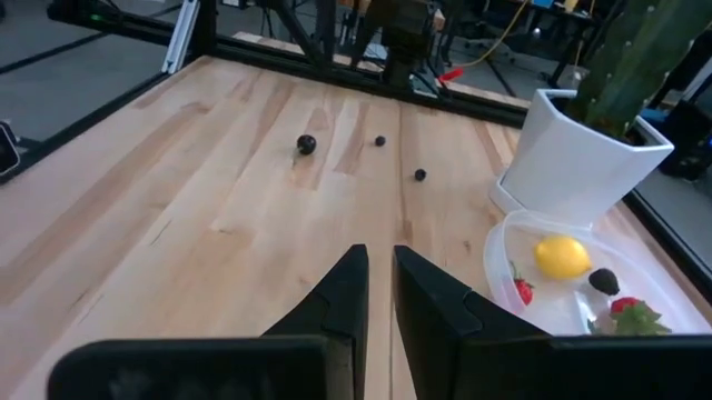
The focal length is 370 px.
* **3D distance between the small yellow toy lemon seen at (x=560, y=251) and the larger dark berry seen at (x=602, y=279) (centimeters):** 5.4
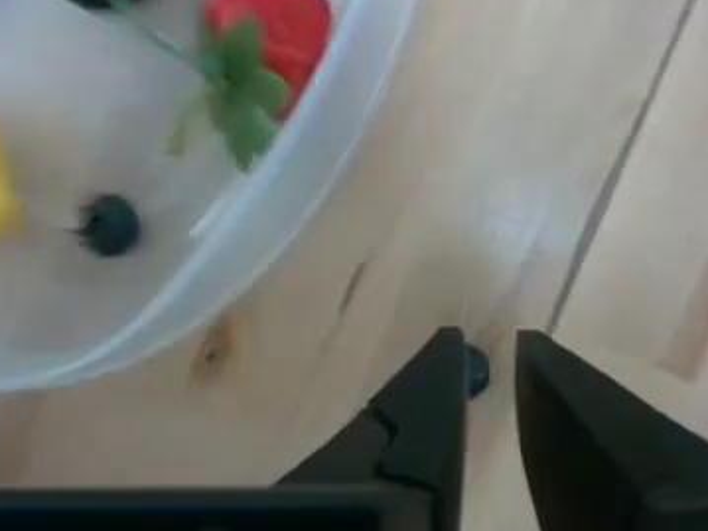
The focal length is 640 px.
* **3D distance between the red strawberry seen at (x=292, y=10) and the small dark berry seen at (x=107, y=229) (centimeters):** 8.6
